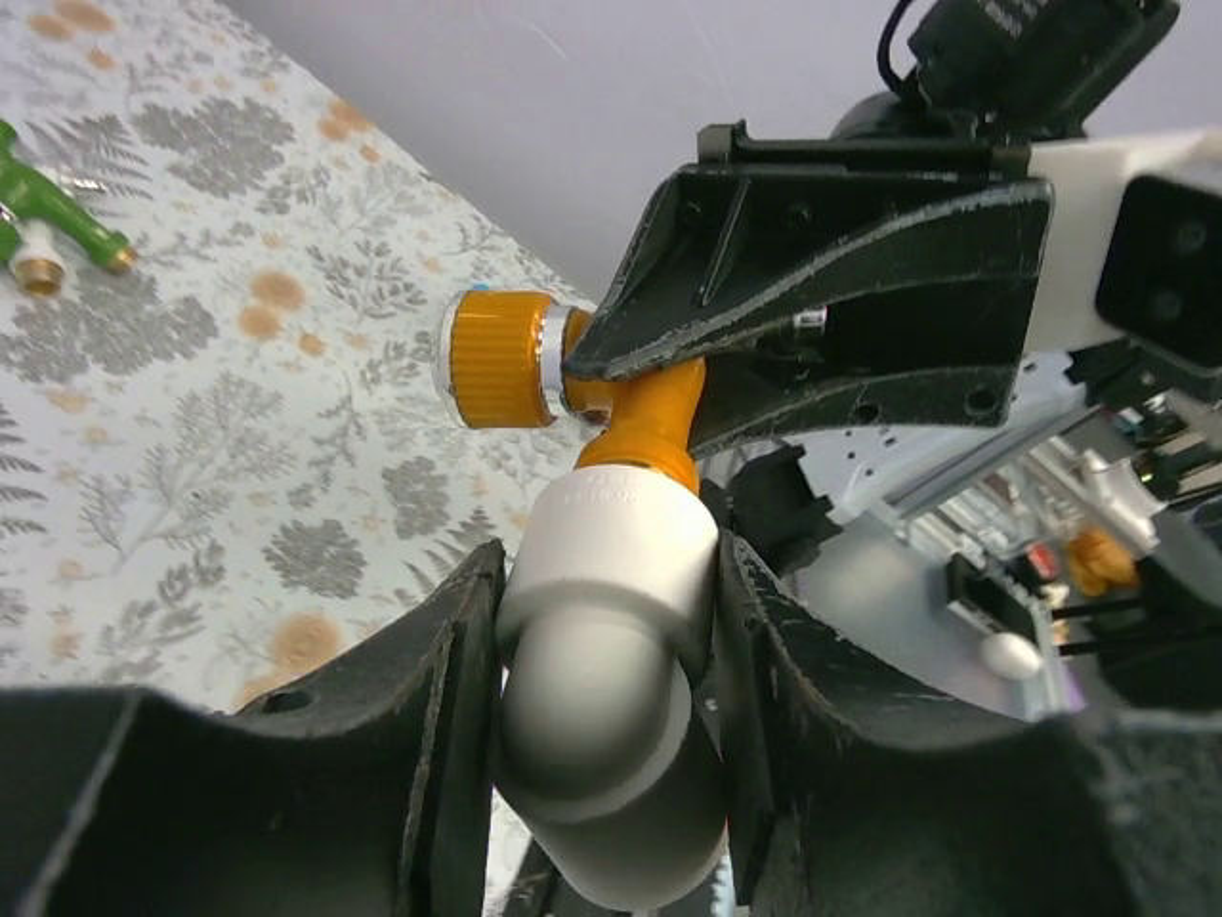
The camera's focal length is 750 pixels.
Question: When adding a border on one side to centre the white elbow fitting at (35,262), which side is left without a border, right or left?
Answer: right

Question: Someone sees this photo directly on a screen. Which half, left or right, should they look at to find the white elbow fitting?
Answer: left

